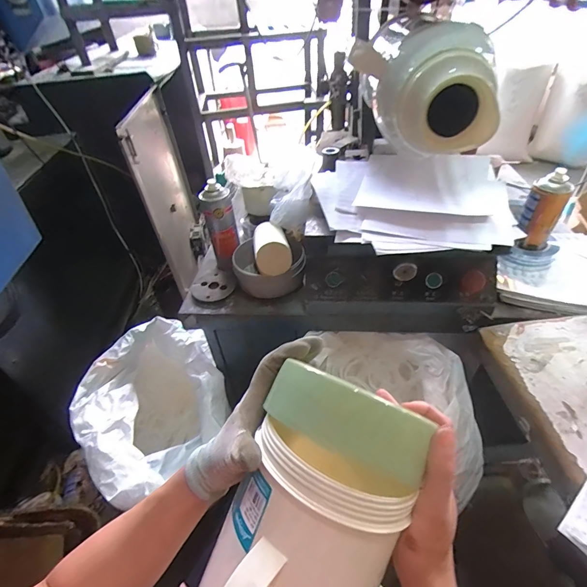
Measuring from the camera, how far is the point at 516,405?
19.83 inches

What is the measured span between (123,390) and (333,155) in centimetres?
71.4

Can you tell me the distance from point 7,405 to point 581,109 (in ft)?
10.303

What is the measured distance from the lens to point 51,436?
41.66 inches

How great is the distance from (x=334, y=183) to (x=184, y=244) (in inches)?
36.91

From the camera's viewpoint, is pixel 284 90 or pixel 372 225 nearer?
pixel 372 225

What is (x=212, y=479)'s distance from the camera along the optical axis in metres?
0.337

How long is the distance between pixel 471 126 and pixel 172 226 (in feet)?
3.854

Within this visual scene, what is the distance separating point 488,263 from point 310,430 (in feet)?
1.638

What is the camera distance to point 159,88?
1.300m

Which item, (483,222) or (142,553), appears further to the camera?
(483,222)

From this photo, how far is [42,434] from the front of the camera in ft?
3.400

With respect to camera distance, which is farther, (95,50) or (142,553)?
(95,50)

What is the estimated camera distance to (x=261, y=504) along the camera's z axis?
27.2cm

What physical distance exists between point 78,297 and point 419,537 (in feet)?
5.205

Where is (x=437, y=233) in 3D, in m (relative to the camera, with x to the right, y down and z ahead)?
(0.239, -0.099, 0.575)

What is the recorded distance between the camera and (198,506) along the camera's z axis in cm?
35.0

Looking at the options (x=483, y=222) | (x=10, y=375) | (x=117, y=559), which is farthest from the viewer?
(x=10, y=375)

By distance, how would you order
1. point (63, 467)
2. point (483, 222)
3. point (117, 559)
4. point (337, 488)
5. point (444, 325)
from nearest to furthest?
point (337, 488) < point (117, 559) < point (483, 222) < point (444, 325) < point (63, 467)

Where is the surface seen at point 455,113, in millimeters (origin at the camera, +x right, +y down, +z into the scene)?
(174, -194, 372)

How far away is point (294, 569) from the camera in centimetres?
27.0

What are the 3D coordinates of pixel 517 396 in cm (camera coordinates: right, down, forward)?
(32.5, 15.0, 50.2)

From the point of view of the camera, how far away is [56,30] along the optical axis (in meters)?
1.181
